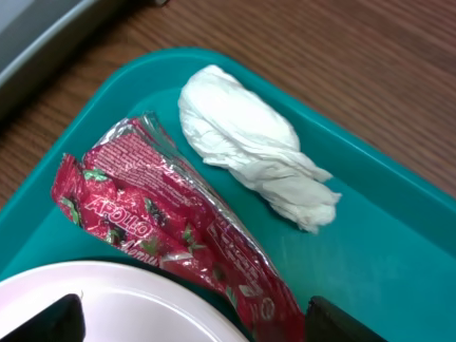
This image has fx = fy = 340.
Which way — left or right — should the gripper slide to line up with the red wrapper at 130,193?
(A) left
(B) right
(A) left
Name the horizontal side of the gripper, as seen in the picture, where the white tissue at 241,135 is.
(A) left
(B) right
(B) right
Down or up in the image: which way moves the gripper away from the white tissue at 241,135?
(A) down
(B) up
(A) down
